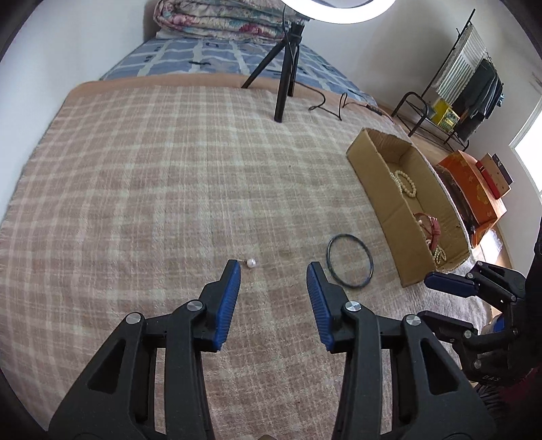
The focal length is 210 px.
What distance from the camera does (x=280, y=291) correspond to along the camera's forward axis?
0.19 meters

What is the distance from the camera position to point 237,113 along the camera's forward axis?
1.099 feet

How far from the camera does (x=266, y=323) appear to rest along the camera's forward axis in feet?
0.57

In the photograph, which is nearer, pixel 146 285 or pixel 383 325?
pixel 383 325

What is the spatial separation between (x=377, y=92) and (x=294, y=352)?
7.515 ft

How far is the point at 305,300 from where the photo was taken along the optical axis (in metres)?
0.19

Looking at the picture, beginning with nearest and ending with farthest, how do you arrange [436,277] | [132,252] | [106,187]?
[436,277] → [132,252] → [106,187]

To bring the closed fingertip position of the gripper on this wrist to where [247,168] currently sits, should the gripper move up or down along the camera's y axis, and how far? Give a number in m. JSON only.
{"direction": "up", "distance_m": 0.093}

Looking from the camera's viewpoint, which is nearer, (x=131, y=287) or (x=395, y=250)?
(x=131, y=287)

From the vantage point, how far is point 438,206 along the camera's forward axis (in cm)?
31.1

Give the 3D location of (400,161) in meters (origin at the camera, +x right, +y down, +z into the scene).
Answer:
(0.282, -0.114, 0.387)

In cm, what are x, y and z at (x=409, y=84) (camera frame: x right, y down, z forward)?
(147.5, -138.4, 155.4)

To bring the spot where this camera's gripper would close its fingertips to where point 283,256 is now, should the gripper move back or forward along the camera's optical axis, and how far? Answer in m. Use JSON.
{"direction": "forward", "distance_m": 0.084}

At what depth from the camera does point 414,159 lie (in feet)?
1.17

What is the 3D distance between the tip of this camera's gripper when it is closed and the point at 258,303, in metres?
0.07

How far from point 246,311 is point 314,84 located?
2.237ft

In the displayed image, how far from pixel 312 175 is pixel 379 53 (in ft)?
6.31

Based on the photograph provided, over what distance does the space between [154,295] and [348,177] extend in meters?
0.31

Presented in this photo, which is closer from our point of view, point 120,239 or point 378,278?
point 120,239

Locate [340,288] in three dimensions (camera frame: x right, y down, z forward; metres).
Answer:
(0.031, 0.034, 0.085)

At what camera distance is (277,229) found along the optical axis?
0.23m

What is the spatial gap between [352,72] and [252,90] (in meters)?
1.66

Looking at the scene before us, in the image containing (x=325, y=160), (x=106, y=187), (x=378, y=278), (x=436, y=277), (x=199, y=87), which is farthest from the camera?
(x=199, y=87)

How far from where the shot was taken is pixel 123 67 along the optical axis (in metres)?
0.41

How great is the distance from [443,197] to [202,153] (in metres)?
0.43

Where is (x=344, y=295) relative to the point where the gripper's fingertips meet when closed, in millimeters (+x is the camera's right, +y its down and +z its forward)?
(31, 0, -49)

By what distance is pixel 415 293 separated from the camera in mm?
234
